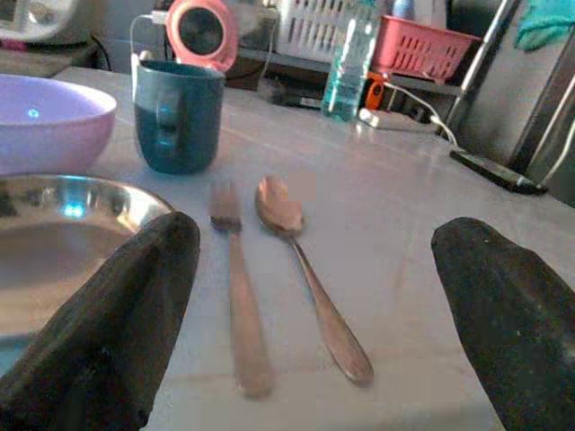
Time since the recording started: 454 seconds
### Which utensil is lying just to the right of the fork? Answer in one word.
Spoon

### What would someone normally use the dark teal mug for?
It is normally used for drinking beverages such as coffee or tea.

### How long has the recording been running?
454 seconds

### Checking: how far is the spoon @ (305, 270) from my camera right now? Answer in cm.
25.6 centimetres.

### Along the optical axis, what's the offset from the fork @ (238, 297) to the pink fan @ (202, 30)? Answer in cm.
43.8 centimetres.

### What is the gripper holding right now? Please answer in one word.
Nothing

